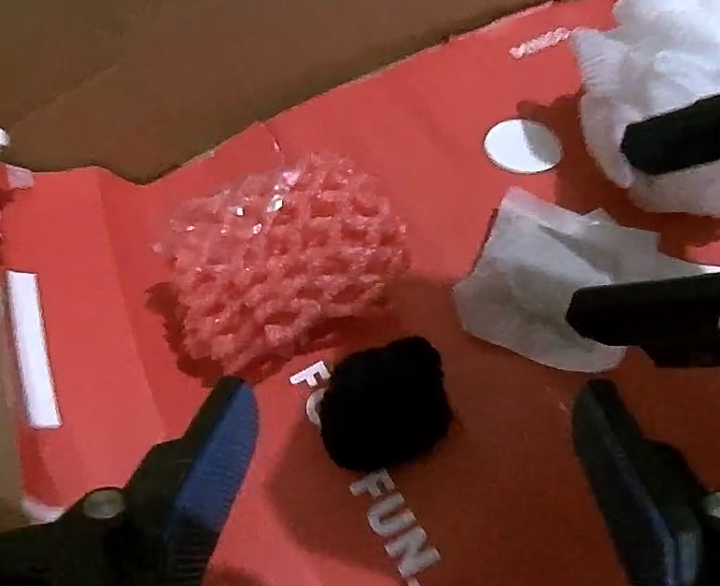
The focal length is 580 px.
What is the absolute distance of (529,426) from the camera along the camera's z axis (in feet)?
0.55

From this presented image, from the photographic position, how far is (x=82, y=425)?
0.16m

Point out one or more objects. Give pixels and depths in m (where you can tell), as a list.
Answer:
- black pompom (387, 411): 0.151 m
- crumpled white tissue (534, 290): 0.178 m
- white foam net (687, 45)
- pink foam net (287, 271)

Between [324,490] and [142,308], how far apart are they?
0.292ft

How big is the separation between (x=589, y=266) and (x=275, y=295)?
10.1 cm

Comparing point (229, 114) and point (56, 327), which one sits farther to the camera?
point (229, 114)

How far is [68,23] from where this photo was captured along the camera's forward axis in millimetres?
172

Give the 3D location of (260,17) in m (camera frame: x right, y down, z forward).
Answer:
(-0.042, -0.109, 0.210)

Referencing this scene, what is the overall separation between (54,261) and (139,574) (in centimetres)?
15.0

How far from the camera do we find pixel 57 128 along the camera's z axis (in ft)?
0.66

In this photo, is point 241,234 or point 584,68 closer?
point 241,234

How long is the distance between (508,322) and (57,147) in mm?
186

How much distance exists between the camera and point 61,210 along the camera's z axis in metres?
0.20

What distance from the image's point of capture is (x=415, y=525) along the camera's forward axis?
159 mm

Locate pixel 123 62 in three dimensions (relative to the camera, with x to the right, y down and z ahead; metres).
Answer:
(-0.093, -0.086, 0.196)

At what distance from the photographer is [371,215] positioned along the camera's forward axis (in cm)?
16.7

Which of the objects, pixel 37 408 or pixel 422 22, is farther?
pixel 422 22

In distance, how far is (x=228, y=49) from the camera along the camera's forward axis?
0.21 meters
